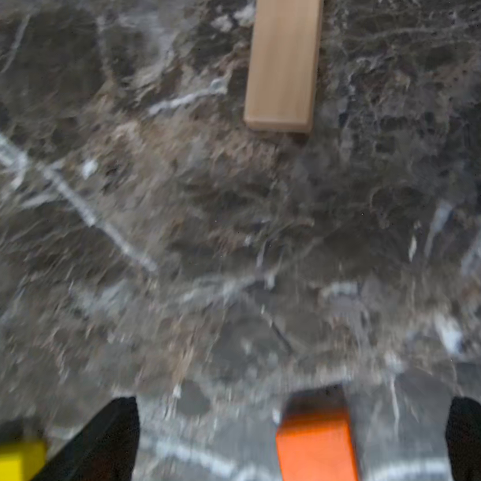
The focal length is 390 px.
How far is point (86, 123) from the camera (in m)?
0.20
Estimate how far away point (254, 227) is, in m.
0.18
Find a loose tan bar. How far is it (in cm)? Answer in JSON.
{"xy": [287, 24], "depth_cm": 17.4}
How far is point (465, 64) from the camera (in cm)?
17.3
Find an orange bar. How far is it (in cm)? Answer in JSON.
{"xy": [318, 469], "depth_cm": 14.8}
